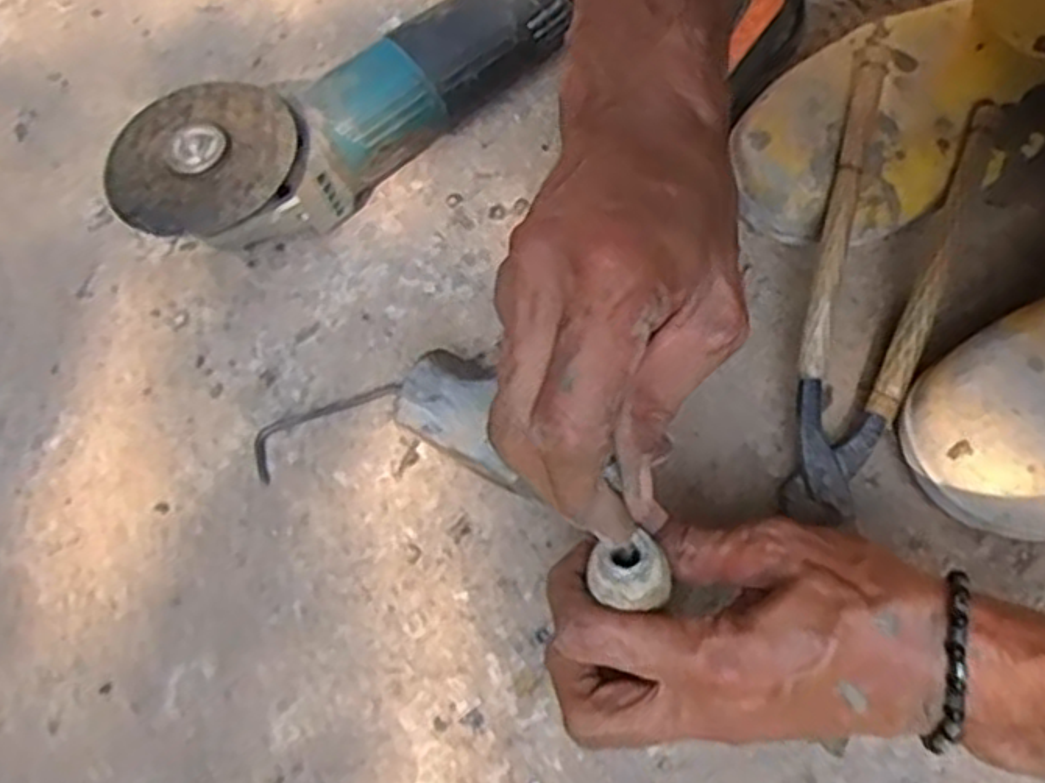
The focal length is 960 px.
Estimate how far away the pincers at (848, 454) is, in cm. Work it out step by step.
Edge pixels: (887, 29), (787, 516)
True size ~ 24.6 cm
Size in the image = sqrt((887 - 787)**2 + (516 - 29)**2) = 497 px
Distance from the camera = focal length * true size / size in the image = 960 * 24.6 / 497 = 47.5 cm
